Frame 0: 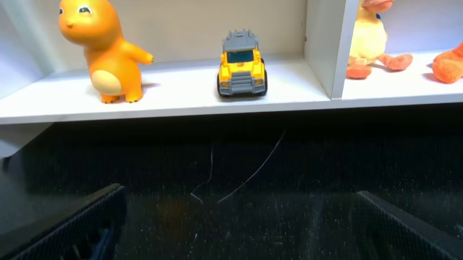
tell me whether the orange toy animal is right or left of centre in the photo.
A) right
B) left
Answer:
A
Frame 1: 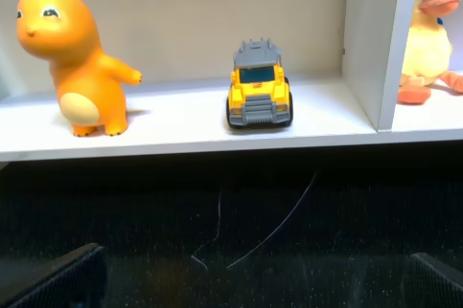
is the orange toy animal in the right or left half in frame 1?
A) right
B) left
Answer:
B
